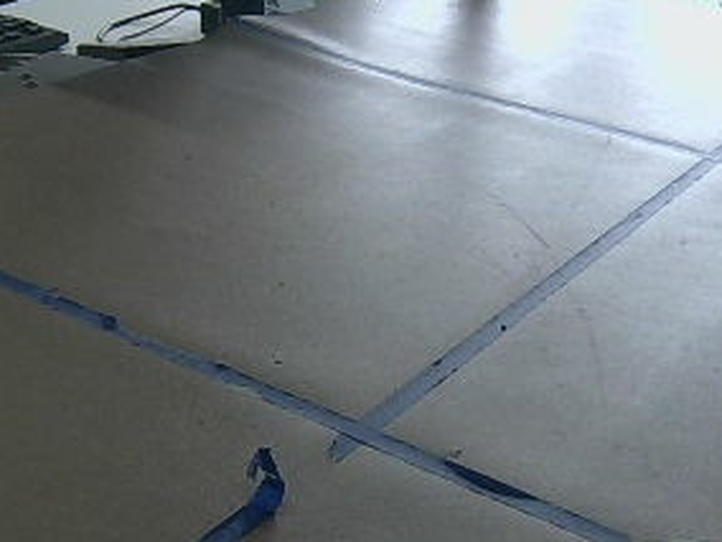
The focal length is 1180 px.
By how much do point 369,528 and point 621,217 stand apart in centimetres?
32.5

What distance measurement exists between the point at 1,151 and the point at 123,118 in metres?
0.091

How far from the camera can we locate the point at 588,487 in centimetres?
43.3

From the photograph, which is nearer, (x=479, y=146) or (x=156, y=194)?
(x=156, y=194)

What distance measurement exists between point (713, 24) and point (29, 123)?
25.12 inches

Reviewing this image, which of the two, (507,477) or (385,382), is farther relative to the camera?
(385,382)

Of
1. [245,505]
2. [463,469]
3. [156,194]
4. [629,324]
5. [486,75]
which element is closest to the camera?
[245,505]

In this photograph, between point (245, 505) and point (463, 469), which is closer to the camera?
point (245, 505)

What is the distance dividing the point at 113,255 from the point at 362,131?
241 millimetres

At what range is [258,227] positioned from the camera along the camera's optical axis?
24.81 inches

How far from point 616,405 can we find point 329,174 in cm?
27.6

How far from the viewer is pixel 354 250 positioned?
611 mm

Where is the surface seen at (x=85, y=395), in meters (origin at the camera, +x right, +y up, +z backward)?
(-0.110, -0.050, -0.471)

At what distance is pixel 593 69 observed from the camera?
37.02 inches

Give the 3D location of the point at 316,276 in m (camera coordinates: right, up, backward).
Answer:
(-0.022, -0.003, -0.581)

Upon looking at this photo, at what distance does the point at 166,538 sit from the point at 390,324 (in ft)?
0.585

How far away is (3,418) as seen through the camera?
45.3cm

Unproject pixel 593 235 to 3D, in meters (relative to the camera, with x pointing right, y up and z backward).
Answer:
(0.126, 0.019, -0.646)

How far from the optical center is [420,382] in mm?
494

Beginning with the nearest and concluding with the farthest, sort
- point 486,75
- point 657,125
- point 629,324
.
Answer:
point 629,324 < point 657,125 < point 486,75

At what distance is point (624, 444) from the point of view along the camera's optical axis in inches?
18.09

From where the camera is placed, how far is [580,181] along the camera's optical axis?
716 millimetres

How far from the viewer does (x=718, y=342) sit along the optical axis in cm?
54.2
